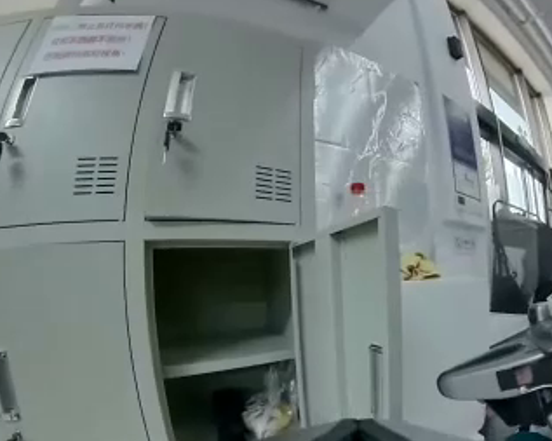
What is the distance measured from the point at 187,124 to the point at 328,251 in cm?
32.2

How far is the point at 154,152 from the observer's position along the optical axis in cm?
44.4

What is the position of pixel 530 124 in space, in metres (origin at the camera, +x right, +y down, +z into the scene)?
(3.698, -1.805, 2.941)

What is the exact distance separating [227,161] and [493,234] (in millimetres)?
1759

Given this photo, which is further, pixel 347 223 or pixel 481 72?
pixel 481 72

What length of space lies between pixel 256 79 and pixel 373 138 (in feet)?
1.160

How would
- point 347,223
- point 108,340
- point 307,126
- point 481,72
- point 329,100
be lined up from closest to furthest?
point 347,223 → point 108,340 → point 307,126 → point 329,100 → point 481,72

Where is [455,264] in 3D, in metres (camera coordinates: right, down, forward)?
(1.006, 0.206, 1.253)

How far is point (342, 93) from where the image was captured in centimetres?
70.5

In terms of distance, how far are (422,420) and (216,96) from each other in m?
0.798

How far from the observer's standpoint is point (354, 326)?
0.309m

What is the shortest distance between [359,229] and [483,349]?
60.8cm

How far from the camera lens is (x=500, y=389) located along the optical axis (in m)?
0.134

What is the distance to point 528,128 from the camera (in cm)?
285.0

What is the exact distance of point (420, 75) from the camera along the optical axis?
4.815ft

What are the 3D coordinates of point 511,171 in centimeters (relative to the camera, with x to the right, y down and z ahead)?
(257.1, -74.0, 230.7)

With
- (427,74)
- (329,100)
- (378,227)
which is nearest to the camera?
(378,227)

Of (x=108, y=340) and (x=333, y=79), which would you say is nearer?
(x=108, y=340)

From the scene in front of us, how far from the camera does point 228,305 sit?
664mm

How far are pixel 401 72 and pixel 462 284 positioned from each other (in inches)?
54.37

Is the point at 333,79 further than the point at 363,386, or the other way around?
the point at 333,79

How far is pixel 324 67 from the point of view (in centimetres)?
70.5

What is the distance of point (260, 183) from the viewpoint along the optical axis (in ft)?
1.603
